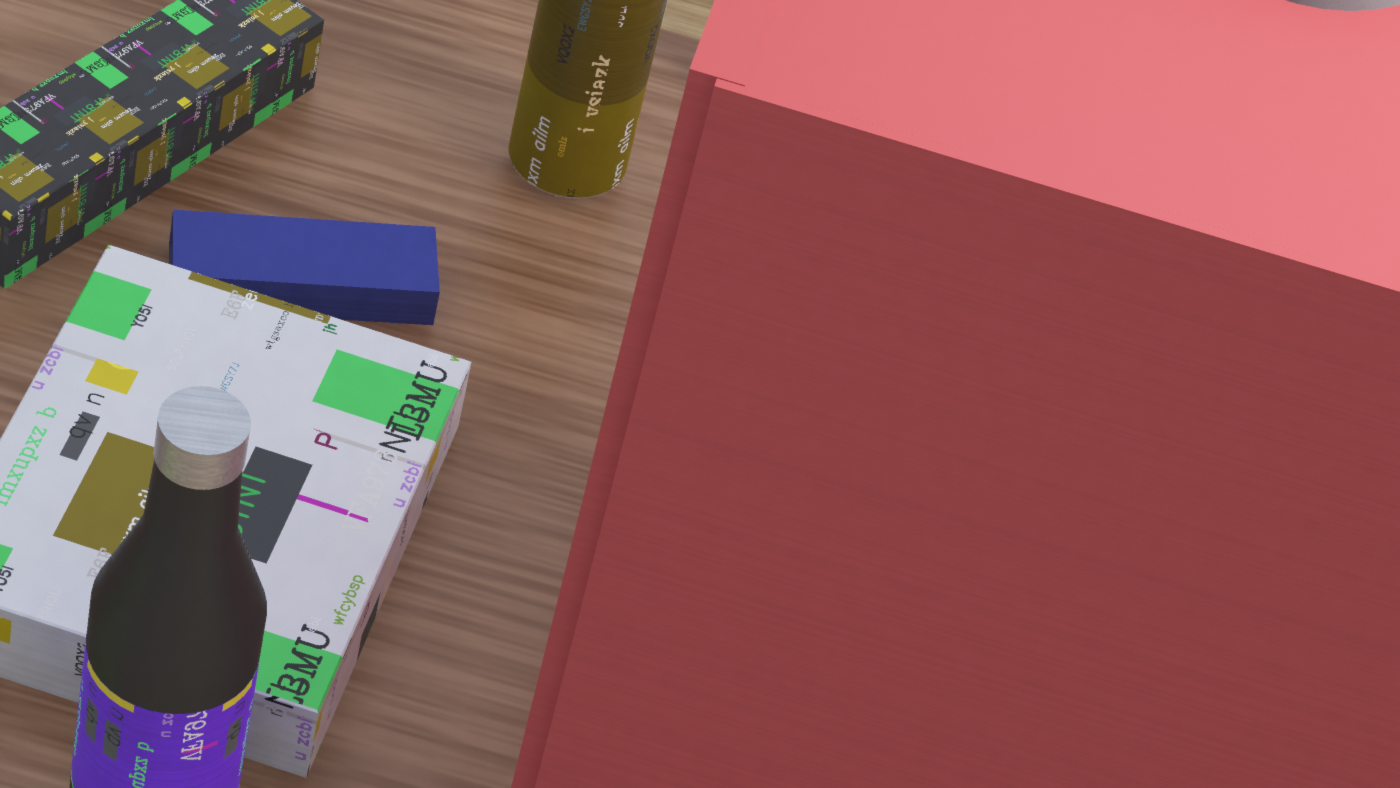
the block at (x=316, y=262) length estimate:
0.11m
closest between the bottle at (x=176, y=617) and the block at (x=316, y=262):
the bottle
